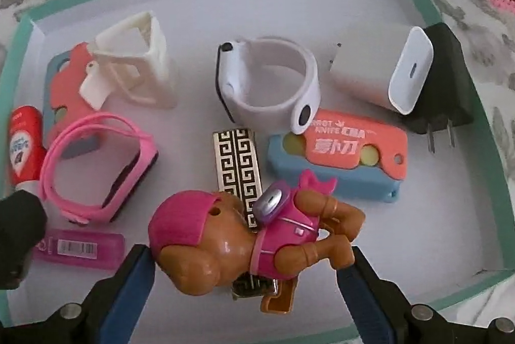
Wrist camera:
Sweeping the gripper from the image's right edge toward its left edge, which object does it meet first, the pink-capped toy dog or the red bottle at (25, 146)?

the pink-capped toy dog

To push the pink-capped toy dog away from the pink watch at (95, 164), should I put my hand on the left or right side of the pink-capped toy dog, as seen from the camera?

left

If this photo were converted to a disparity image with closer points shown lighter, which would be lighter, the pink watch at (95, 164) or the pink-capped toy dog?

the pink-capped toy dog

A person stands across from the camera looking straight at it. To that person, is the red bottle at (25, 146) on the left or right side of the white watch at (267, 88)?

right

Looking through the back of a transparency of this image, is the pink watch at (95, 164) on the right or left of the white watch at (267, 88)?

right

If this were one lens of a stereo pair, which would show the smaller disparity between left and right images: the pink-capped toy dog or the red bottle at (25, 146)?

the red bottle

